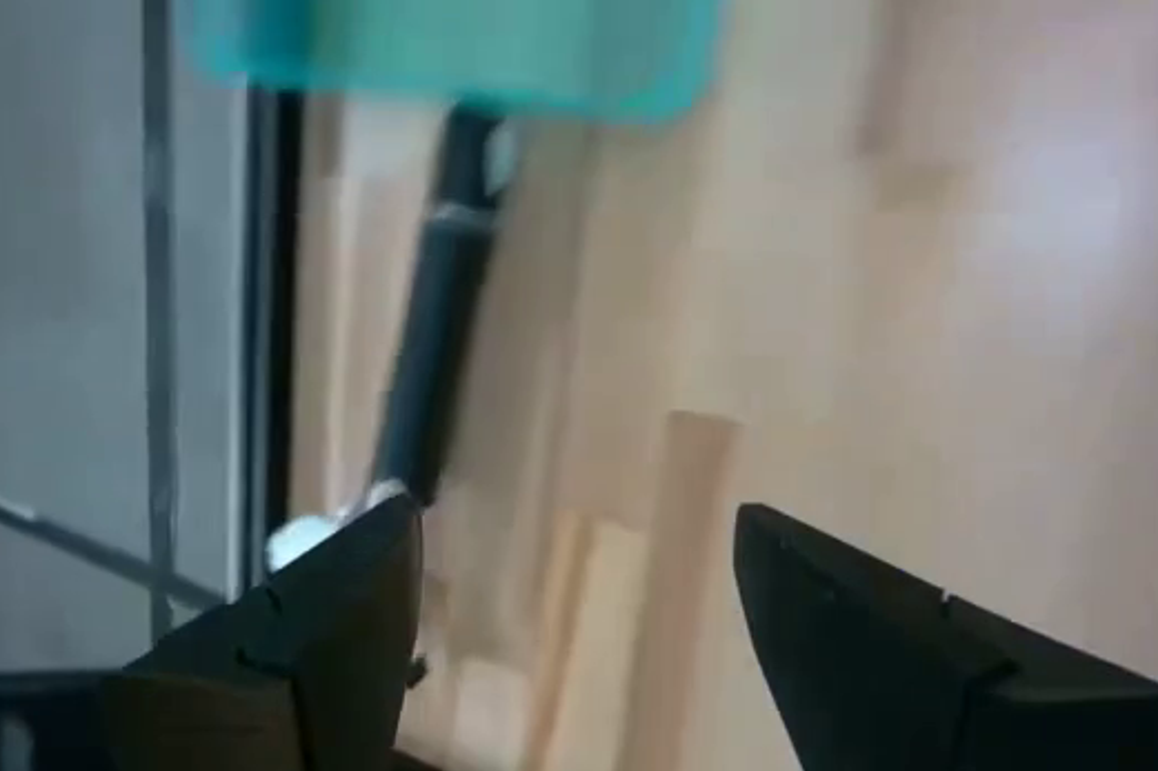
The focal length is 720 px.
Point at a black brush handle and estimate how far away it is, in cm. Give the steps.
Pixel: (461, 214)
Endpoints: (409, 298), (474, 312)
Span in the image = √((474 − 409)² + (312 − 298)²) = 66 px
Actual span ≈ 2.8 cm
Distance = focal length × actual span / span in the image = 720 × 2.8 / 66 = 30.5 cm
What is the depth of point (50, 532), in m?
1.855
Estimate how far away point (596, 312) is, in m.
0.301
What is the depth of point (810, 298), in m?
0.265
